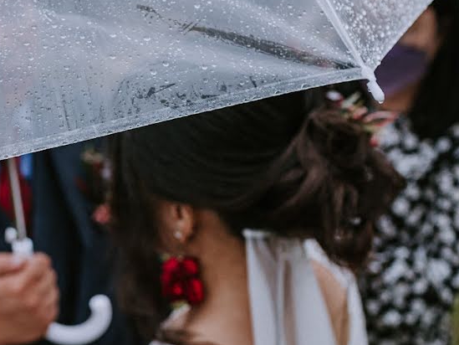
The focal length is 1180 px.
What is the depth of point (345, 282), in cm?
120.3
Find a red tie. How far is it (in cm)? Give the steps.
Location: (7, 192)
Opposite edges: (2, 160), (28, 227)
Size in pixels = √((28 - 2)² + (227 - 160)²) = 72 px
Actual size ≈ 7.6 cm
Distance = focal length · actual size / size in pixels = 1180 · 7.6 / 72 = 124.6 cm
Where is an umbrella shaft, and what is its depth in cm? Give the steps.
Location: (17, 198)
Opposite edges: (11, 158), (22, 238)
Size in pixels = √((22 - 11)² + (238 - 158)²) = 81 px
Actual size ≈ 8.1 cm
Distance = focal length · actual size / size in pixels = 1180 · 8.1 / 81 = 118.0 cm
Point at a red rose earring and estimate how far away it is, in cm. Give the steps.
Location: (181, 278)
Opposite edges: (174, 232), (189, 304)
Size in pixels = √((189 - 174)² + (304 - 232)²) = 74 px
Actual size ≈ 7.0 cm
Distance = focal length · actual size / size in pixels = 1180 · 7.0 / 74 = 111.6 cm
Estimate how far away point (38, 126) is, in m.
0.91
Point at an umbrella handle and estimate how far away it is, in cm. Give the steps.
Location: (79, 329)
Opposite edges: (6, 232), (96, 339)
Size in pixels = √((96 - 6)² + (339 - 232)²) = 140 px
Actual size ≈ 14.7 cm
Distance = focal length · actual size / size in pixels = 1180 · 14.7 / 140 = 123.9 cm
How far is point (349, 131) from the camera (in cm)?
103.5
